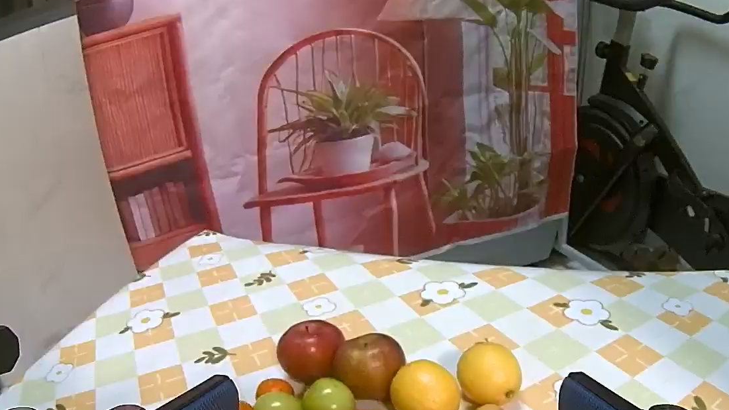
Imagine looking back at the camera from the far side of the scene. Would the apple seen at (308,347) be on your right or left compared to the yellow-green fruit seen at (488,371)? Answer in JSON. -> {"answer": "right"}
Tap the apple on its left side, camera view. Does the apple end up closer or farther, relative to the yellow-green fruit seen at (488,371)? Answer in JSON. -> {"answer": "closer"}
